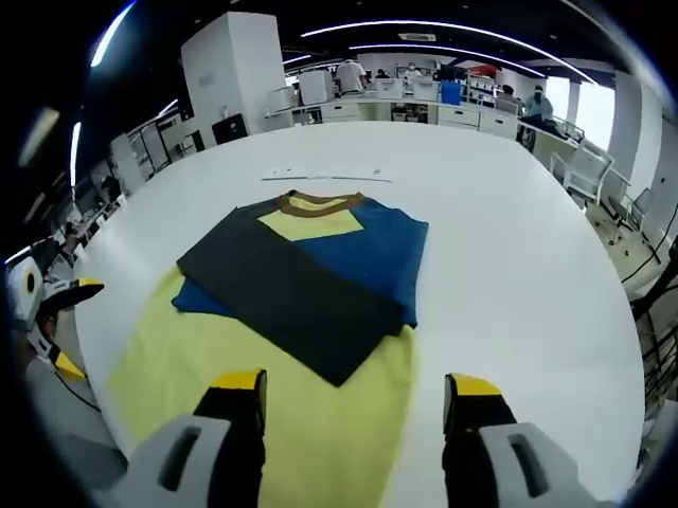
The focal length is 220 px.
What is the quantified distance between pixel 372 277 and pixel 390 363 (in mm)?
86

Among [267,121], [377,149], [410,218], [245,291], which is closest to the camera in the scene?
[245,291]

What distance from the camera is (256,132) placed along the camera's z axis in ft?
7.215

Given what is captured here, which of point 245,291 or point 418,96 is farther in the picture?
point 418,96

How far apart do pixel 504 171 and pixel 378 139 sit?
36.6 cm

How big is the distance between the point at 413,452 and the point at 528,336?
0.146 m

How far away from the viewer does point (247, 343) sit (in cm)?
18.6

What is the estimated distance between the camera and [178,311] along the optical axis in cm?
21.8

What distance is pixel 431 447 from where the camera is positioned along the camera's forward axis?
11.3 cm

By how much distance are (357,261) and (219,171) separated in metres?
0.636

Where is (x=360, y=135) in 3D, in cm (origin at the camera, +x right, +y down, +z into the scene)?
(3.3, -42.7, 61.6)

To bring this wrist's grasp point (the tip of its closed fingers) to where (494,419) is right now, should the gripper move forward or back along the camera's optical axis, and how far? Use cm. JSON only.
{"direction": "back", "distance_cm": 7.4}

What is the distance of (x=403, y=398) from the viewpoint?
0.466 feet

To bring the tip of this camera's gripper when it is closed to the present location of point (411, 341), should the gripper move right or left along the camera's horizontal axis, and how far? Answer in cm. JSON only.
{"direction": "right", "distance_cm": 3.7}

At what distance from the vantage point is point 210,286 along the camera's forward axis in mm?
235

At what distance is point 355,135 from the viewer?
2.039 ft

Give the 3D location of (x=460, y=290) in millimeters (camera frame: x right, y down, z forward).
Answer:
(109, 20, 202)

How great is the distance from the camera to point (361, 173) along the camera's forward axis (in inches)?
15.81

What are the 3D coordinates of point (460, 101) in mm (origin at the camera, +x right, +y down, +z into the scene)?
(1052, -1626, 1486)

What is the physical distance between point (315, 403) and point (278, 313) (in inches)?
3.61

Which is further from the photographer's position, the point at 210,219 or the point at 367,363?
the point at 210,219

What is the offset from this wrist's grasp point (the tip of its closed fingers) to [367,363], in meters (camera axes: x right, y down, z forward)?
(0.002, 0.018, 0.037)

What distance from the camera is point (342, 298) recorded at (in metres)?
0.203

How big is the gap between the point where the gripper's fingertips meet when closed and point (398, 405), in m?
0.051

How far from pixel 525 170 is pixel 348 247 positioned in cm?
53.9

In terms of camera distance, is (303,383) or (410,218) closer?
(303,383)

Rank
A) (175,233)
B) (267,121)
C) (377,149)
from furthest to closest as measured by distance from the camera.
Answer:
(267,121), (377,149), (175,233)
